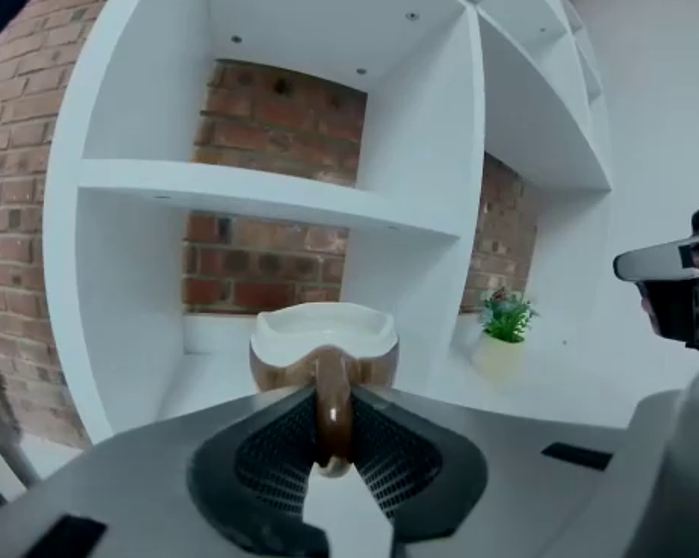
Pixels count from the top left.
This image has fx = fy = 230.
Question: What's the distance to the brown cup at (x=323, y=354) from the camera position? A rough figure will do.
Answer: 11 cm

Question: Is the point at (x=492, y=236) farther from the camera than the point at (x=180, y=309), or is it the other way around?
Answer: the point at (x=492, y=236)

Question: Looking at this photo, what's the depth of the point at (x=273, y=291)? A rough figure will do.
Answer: 44 cm

